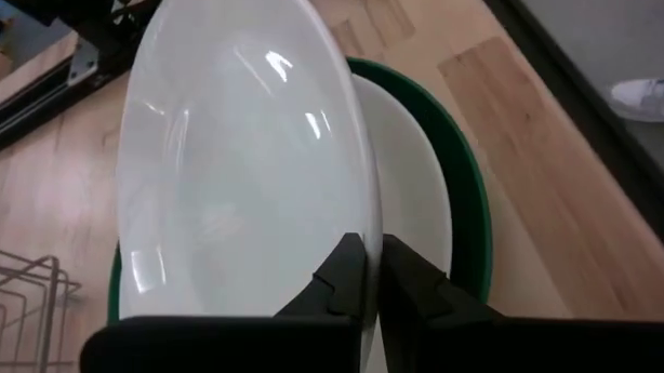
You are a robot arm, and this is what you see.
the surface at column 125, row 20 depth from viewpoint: 42.0 centimetres
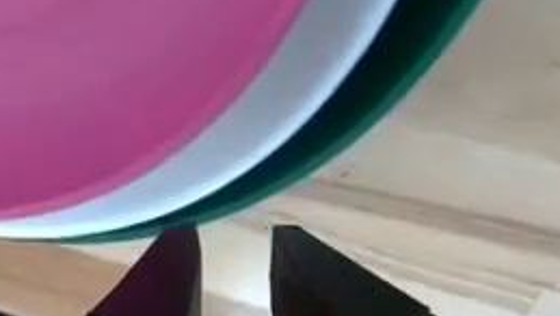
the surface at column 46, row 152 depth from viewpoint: 13.5 centimetres
